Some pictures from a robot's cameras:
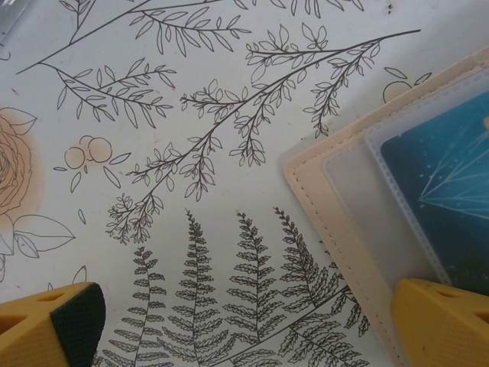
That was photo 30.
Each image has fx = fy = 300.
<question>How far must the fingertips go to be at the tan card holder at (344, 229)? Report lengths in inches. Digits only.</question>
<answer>1.5</answer>
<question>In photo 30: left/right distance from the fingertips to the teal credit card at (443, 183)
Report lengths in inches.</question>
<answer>right 2.2</answer>
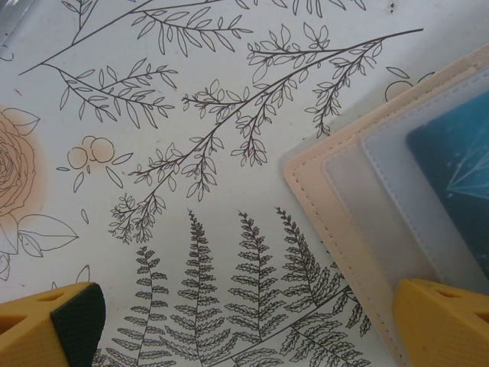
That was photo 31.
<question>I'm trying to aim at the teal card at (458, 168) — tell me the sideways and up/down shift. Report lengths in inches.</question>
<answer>right 2.4 / up 1.5</answer>
